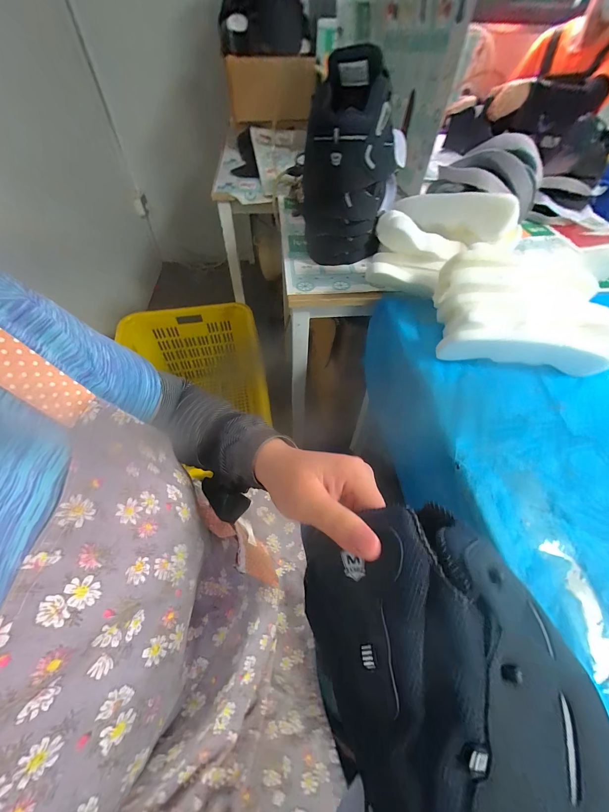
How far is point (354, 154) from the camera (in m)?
0.529
